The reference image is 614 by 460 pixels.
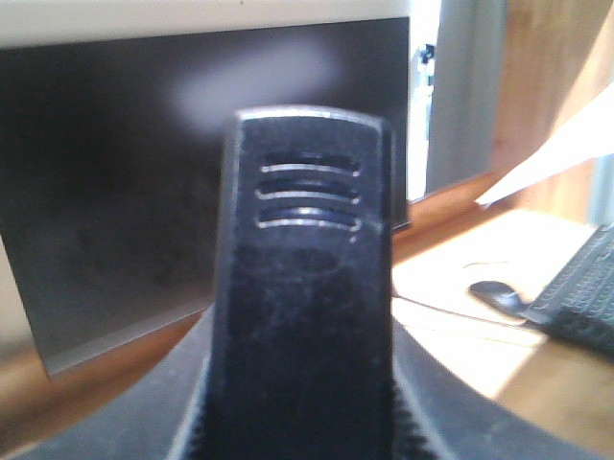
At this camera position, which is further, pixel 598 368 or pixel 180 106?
pixel 598 368

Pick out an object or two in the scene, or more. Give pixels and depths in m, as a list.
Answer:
- black stapler (301, 287): 0.077 m
- black mouse (493, 293): 0.775 m
- keyboard (577, 301): 0.713 m

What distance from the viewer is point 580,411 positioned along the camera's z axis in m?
0.56

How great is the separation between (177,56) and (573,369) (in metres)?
0.61

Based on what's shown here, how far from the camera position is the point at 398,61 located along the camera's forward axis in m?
0.65

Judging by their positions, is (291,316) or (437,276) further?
(437,276)

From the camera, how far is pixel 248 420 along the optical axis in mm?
67

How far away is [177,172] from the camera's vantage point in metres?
0.50

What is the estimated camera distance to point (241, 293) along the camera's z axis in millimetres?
80

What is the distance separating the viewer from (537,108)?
1019 mm

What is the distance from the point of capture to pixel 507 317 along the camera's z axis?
0.73 metres

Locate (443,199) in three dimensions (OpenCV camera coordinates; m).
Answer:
(0.330, -0.029, 1.048)

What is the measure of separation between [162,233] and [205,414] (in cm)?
45.5

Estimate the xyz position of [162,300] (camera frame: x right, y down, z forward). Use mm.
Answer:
(-144, 97, 526)

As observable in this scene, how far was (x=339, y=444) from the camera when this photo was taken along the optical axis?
63 millimetres

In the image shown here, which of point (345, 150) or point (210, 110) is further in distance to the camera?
point (210, 110)

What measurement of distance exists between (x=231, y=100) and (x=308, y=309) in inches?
18.47

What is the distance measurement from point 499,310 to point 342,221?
75.5cm
